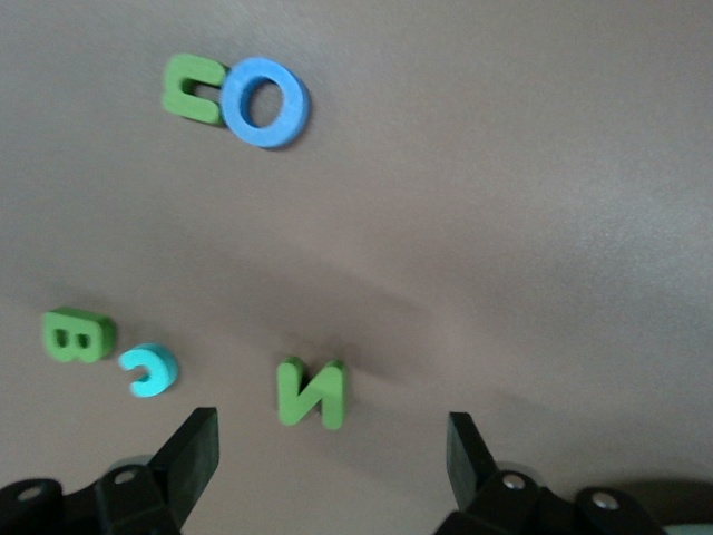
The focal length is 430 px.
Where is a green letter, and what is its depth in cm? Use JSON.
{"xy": [187, 89], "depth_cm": 17.1}
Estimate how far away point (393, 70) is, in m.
0.162
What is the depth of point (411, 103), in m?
0.165
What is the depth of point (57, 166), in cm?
19.0
